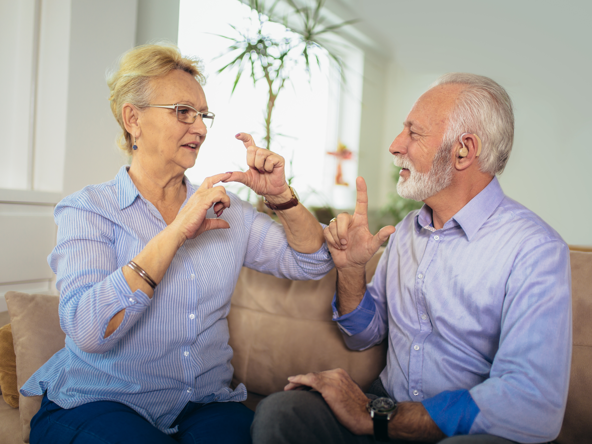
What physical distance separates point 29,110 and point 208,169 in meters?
1.38

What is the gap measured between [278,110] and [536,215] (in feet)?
11.7

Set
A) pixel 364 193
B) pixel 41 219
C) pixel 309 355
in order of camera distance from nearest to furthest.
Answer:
pixel 364 193
pixel 309 355
pixel 41 219

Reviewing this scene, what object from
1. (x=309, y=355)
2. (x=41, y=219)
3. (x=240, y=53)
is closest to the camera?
(x=309, y=355)

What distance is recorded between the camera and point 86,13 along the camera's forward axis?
217cm

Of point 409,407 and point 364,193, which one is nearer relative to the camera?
point 409,407

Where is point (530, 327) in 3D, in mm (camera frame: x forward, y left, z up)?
(951, -521, -234)

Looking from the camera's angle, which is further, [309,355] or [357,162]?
[357,162]

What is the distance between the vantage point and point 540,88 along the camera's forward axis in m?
4.44

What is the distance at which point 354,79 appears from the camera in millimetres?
5473

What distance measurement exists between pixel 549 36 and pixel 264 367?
181 inches

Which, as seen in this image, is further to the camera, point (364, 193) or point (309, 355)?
point (309, 355)

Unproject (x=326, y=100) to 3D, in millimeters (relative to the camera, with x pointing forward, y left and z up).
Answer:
(5234, -365, 1466)

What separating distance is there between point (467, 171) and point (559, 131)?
12.8ft

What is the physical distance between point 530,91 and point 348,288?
13.8ft

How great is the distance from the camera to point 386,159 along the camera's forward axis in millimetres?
5830

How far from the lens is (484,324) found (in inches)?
43.3

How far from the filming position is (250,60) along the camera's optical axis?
2.54 m

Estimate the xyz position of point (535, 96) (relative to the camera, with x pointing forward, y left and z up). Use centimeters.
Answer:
(448, -251, 132)

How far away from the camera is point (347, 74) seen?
5.43 m

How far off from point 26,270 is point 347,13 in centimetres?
451

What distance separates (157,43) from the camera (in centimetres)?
142

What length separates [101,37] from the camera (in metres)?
2.25
